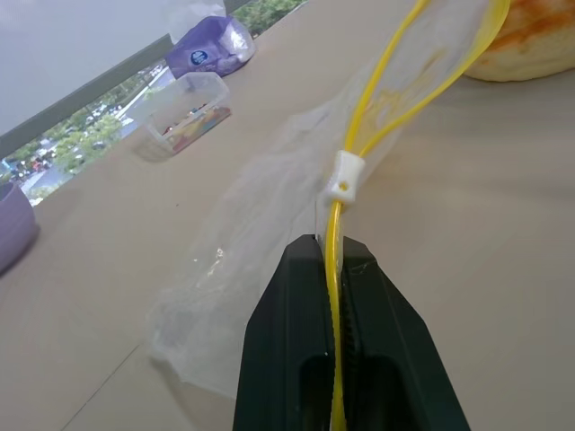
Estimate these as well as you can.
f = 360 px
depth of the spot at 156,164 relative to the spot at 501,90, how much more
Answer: 5.8 inches
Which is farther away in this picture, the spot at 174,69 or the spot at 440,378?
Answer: the spot at 174,69
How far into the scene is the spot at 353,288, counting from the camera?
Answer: 2.7 inches
